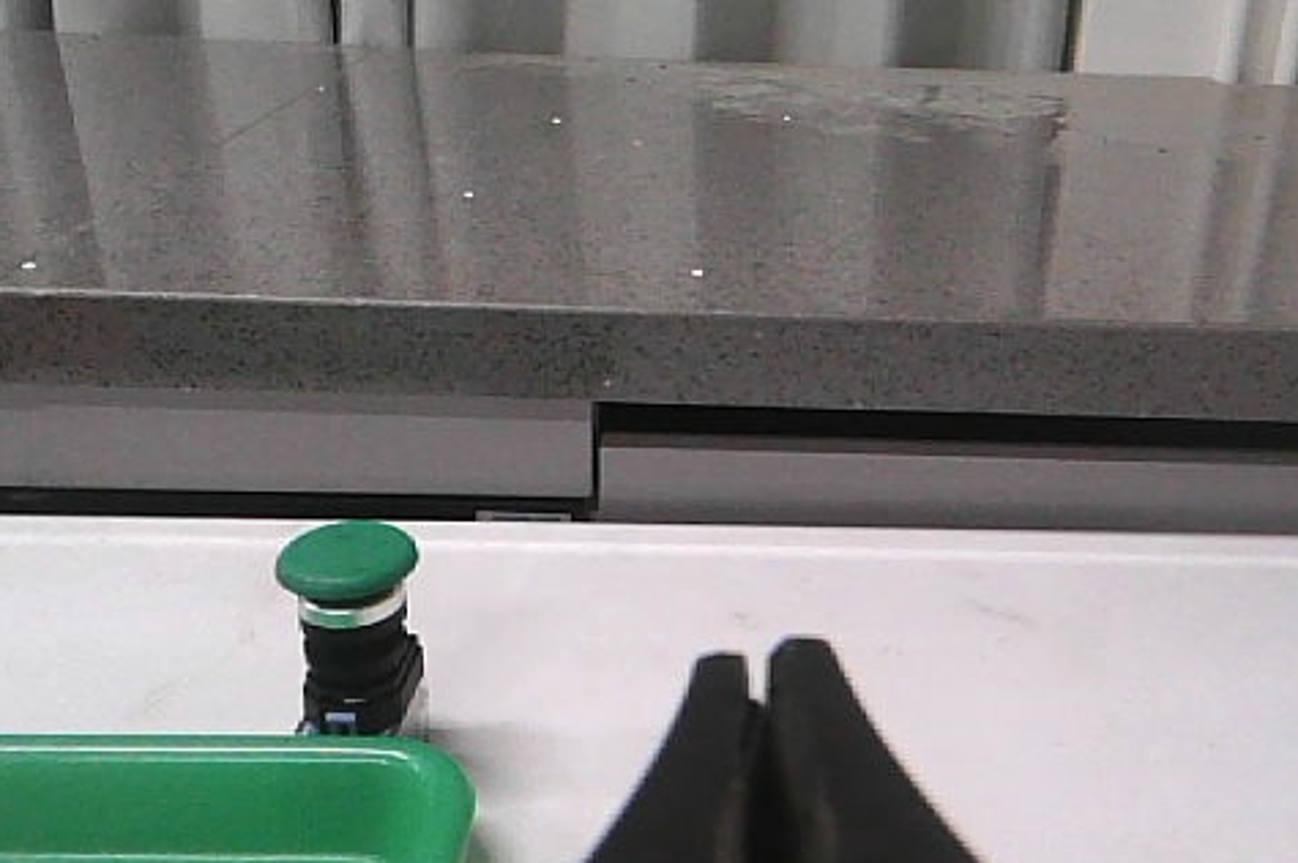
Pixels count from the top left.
What's the camera's distance to the green cap?
[1] 59 centimetres [2] 25 centimetres [3] 39 centimetres
[3] 39 centimetres

Would you mind estimating how wide the green cap is? No need to be exact.
4 centimetres

